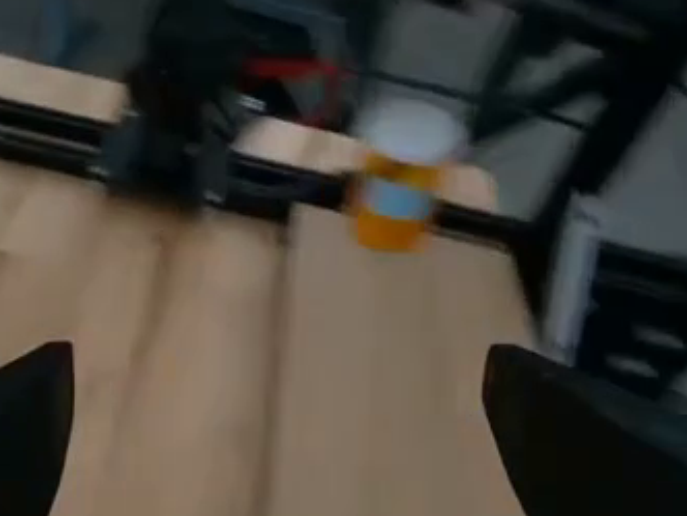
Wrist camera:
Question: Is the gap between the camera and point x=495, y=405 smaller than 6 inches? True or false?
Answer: True

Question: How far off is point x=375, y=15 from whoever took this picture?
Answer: 13.6 inches

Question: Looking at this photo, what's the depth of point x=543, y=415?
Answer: 3.8 inches

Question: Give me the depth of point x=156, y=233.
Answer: 23.2 inches

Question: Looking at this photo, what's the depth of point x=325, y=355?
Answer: 19.1 inches

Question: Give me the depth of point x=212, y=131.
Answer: 24.6 inches

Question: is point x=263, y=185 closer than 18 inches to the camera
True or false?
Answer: False

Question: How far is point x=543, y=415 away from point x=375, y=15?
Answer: 11.3 inches

